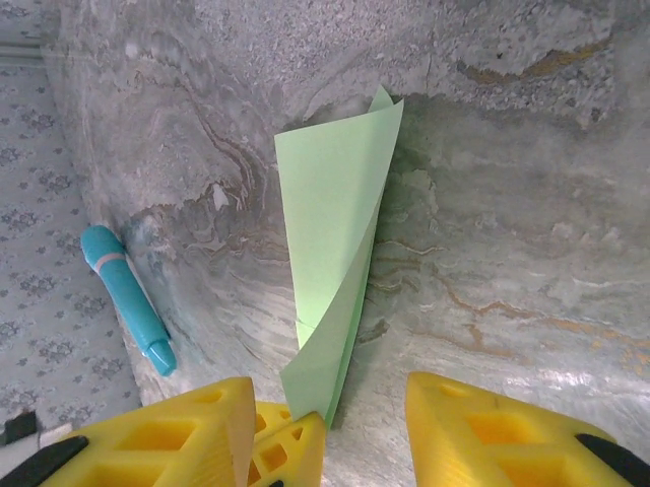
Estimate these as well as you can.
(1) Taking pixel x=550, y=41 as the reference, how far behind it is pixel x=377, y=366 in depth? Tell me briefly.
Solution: Estimated 8.2 centimetres.
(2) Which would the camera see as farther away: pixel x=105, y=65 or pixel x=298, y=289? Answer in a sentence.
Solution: Pixel x=105, y=65, it's more distant.
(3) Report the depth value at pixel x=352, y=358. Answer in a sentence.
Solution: The camera is 19.6 centimetres from pixel x=352, y=358.
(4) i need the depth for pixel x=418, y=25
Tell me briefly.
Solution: About 12.9 centimetres from the camera.
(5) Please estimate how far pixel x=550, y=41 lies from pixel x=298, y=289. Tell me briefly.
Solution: Estimated: 15.7 centimetres.
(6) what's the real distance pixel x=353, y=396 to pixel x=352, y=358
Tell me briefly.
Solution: ~2.2 centimetres
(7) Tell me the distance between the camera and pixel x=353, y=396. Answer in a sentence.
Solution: It's about 20.3 centimetres away.
